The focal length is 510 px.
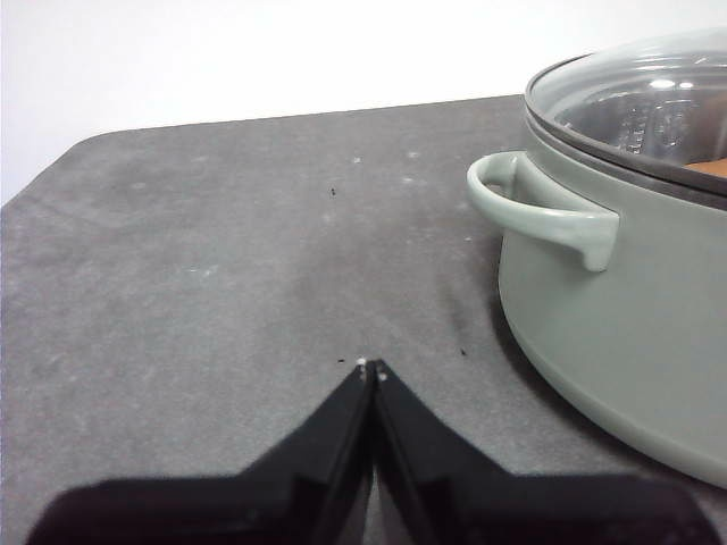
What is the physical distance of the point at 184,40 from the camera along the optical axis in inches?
26.30

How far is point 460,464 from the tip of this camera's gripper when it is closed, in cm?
5.3

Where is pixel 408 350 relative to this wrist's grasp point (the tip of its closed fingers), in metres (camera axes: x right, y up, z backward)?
(0.022, -0.019, -0.177)

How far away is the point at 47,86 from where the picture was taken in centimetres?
68.0

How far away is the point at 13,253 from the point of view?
0.44 metres

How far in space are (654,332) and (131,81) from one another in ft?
2.33

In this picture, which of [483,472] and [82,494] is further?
[483,472]

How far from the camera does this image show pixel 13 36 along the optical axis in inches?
25.43

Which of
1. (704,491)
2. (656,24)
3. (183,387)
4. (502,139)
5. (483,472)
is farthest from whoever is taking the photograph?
(656,24)

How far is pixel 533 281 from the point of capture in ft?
0.79

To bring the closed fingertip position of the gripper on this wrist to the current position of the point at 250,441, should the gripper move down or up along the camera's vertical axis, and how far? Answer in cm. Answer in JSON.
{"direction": "down", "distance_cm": 5.8}

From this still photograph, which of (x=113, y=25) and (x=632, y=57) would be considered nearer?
(x=632, y=57)

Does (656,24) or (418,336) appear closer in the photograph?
(418,336)

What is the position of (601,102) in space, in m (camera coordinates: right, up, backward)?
(0.132, 0.098, -0.298)

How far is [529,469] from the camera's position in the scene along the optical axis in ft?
0.78

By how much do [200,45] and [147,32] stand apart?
6.6 centimetres

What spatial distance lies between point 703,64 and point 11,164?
815mm

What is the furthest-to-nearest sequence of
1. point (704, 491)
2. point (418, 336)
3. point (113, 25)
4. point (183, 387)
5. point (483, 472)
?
point (113, 25)
point (418, 336)
point (183, 387)
point (704, 491)
point (483, 472)

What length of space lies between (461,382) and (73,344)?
0.25 metres

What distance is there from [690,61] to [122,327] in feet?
1.28

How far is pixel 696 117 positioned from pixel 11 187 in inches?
32.61

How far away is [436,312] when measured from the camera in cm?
33.7

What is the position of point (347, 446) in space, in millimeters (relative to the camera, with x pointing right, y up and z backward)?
(-4, -30, -88)

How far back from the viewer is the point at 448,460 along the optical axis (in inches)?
3.24

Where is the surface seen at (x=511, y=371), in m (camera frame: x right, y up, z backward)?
(0.078, -0.055, -0.290)

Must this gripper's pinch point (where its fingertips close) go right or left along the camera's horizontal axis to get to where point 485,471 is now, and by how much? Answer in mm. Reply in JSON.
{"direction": "right", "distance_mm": 17}

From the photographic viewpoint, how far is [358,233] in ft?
1.42
